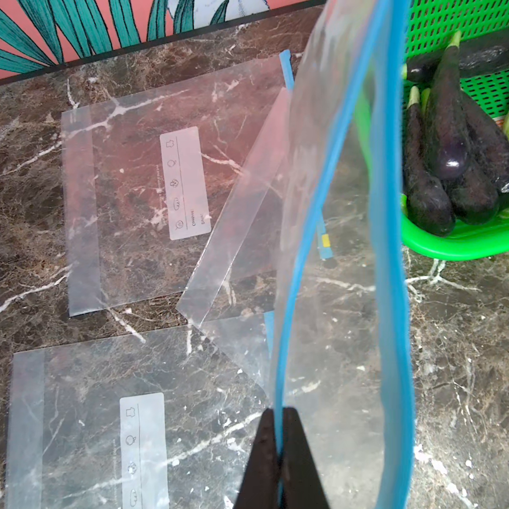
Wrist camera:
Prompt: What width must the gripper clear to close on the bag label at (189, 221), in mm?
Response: Approximately 52 millimeters.

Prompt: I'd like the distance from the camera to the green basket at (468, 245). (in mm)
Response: Roughly 241 millimeters from the viewpoint.

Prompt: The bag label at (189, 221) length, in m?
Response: Around 0.139 meters long.

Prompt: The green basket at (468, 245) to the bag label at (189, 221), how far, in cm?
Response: Estimated: 29.9 centimeters.

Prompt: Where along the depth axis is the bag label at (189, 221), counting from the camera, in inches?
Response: It's about 14.6 inches away.

